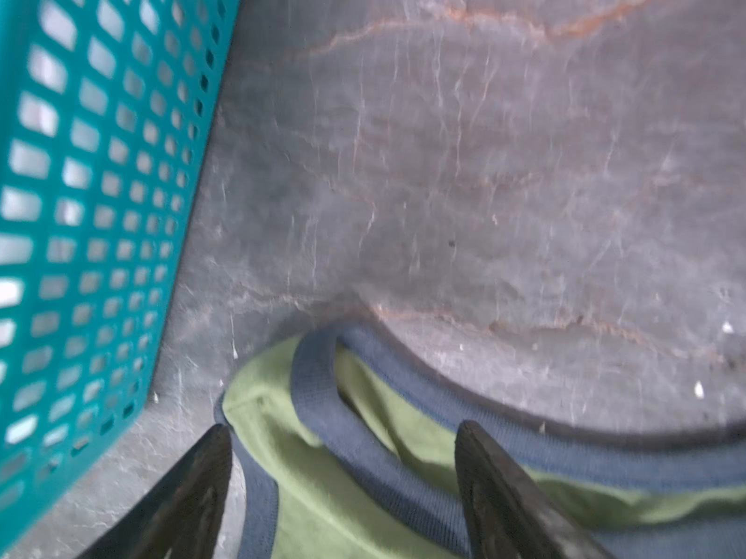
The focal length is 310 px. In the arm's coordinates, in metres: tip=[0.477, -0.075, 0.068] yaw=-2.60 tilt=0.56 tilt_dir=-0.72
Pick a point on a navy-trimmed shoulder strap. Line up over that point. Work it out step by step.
Navy-trimmed shoulder strap: at (321, 389)
Going straight down, the gripper lands at: (363, 396)
Gap right in the image ≈ -0.016 m
Gap up in the image ≈ 0.007 m
Image right, in the arm's axes = (cos(yaw), sin(yaw)) = (cos(-2.60), sin(-2.60)) = (-0.857, -0.516)
Image up, in the arm's axes = (-sin(yaw), cos(yaw)) = (0.516, -0.857)
Move = gap right × image right + gap up × image up = -0.016 × (-0.857, -0.516) + 0.007 × (0.516, -0.857) = (0.017, 0.002) m
Goal = tip + move = (0.477, -0.075) + (0.017, 0.002) = (0.494, -0.073) m
Distance to move = √(0.017² + 0.002²) = 0.017 m
Lined up before moving (within 0.02 m)? 0.017 < 0.02, so yes
